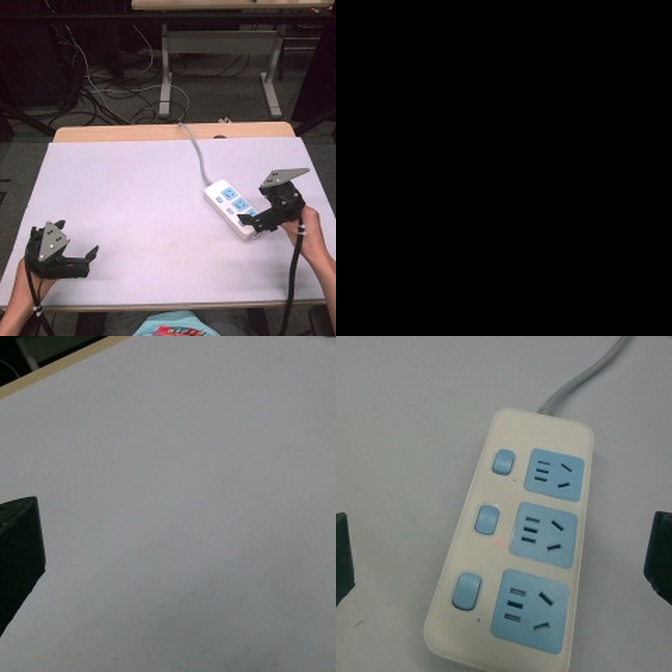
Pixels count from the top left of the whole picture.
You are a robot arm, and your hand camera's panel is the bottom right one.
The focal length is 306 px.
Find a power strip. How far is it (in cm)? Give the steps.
Pixel: (518, 546)
Edges: (456, 534), (581, 549)
Apparent size = sqrt((581 - 456)^2 + (549 - 534)^2) = 126 px
Actual size ≈ 6.9 cm
Depth = focal length * actual size / apparent size = 306 * 6.9 / 126 = 16.8 cm
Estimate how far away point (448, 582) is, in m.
0.157
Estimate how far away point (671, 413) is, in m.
0.257
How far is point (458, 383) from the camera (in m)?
0.275
